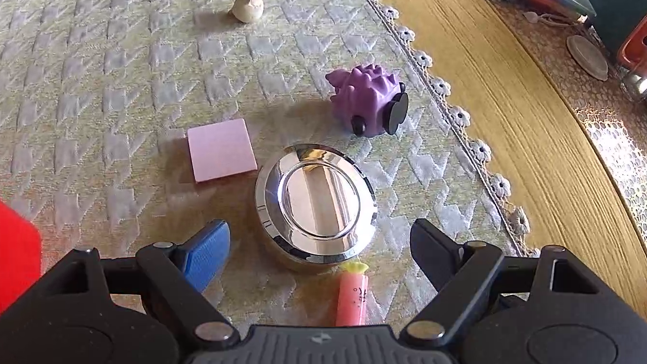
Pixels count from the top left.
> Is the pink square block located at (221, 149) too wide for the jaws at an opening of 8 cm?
No
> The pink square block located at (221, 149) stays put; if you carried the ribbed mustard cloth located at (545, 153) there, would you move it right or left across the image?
Left
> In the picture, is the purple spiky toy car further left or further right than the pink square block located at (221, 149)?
Right
